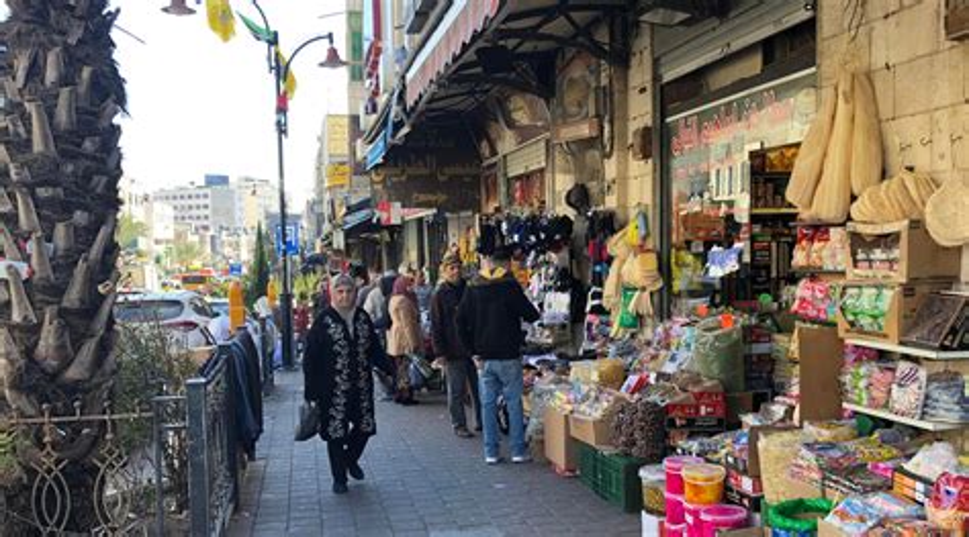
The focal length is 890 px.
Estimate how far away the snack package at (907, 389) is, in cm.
429.7
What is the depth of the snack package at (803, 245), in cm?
539.8
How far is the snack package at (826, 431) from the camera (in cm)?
467.6
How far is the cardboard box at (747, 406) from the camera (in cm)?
650.0
